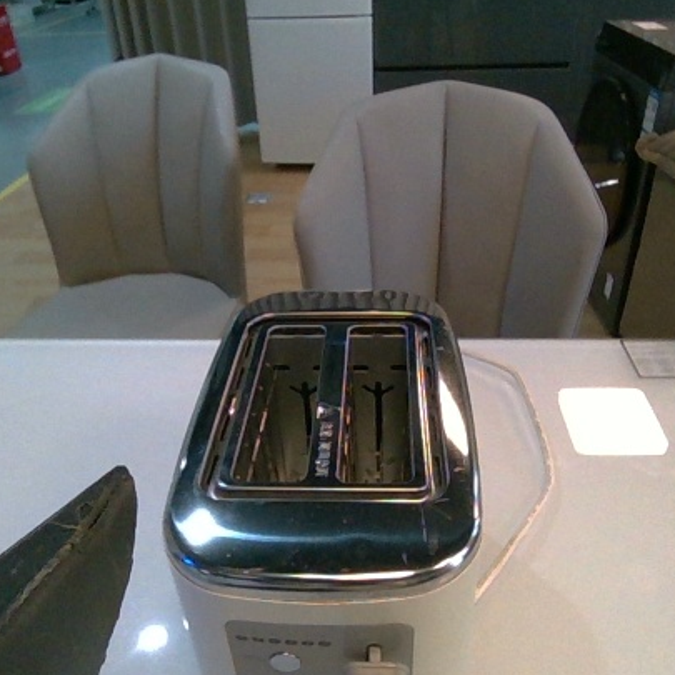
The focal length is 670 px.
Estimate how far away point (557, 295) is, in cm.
108.0
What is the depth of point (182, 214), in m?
1.43
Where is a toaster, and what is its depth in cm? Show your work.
Pixel: (325, 522)
Edge pixels: (165, 515), (480, 515)
Span in pixels = 480 − 165 = 315 px
True span ≈ 14.3 cm
Depth = focal length × true span / span in pixels = 670 × 14.3 / 315 = 30.4 cm
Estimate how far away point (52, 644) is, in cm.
7.7
